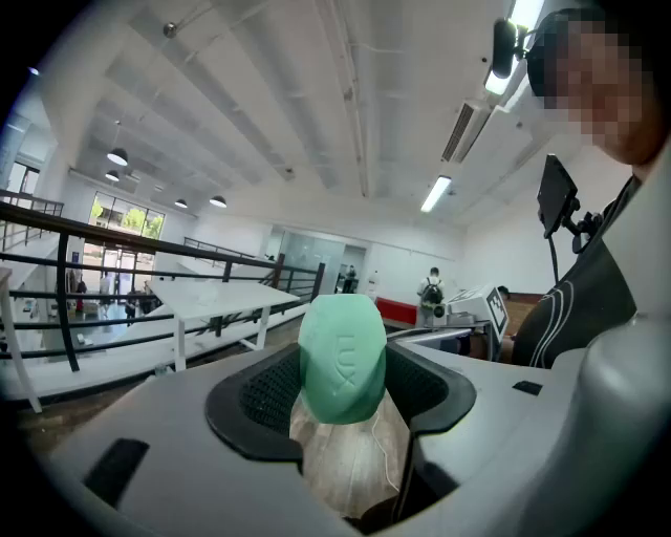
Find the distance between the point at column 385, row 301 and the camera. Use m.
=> Roughly 3.497 m.
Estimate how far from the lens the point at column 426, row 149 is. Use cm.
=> Roughly 230.2 cm.
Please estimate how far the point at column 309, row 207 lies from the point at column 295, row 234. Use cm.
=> Roughly 248.0 cm.
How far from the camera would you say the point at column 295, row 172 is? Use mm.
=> Roughly 4614 mm.
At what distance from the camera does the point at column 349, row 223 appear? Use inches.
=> Roughly 181.1 in.
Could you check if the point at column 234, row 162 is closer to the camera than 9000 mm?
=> Yes.
